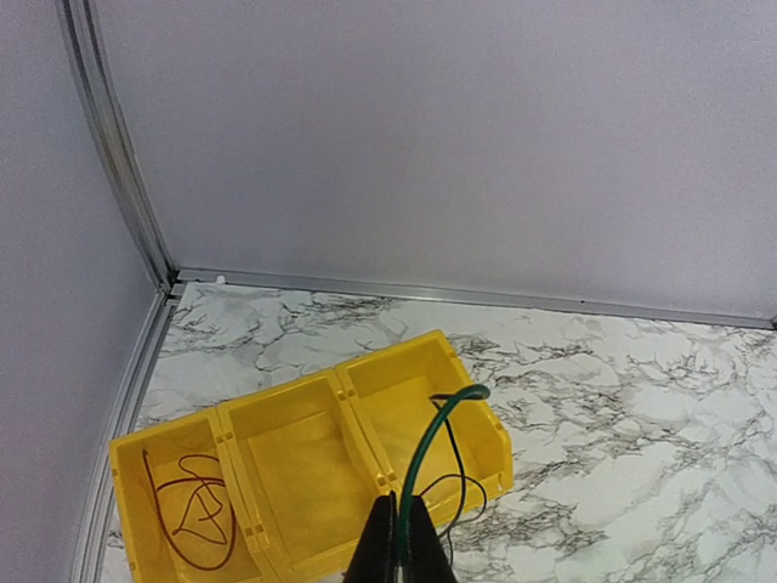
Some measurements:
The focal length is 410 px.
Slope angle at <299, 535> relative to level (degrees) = 2 degrees
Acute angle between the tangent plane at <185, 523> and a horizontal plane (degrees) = 0 degrees
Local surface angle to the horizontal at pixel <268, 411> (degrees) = 88 degrees
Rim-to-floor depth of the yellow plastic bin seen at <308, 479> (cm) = 7.7 cm
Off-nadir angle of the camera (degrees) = 40 degrees
